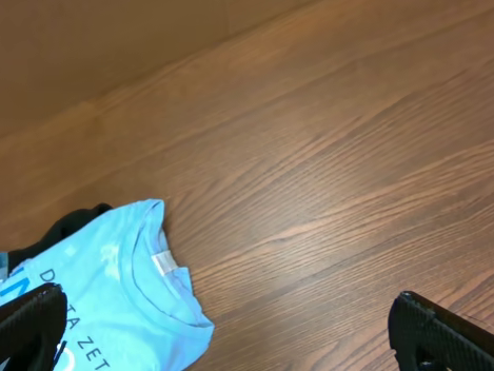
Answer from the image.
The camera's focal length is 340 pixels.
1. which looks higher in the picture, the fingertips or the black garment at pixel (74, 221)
the black garment at pixel (74, 221)
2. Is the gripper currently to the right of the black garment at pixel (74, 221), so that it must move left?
yes
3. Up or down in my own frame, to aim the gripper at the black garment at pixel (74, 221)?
down
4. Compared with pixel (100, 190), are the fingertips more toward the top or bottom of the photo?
bottom
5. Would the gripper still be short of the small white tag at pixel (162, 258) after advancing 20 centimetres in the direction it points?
yes
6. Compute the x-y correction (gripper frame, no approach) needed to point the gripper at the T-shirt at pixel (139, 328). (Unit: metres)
0.107 to the left, 0.258 down
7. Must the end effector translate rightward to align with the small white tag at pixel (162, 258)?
no
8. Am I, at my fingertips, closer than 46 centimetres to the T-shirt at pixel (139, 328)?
yes
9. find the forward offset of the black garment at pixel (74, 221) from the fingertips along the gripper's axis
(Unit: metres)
0.299
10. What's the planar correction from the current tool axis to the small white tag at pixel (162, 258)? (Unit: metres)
0.090 to the left, 0.217 down
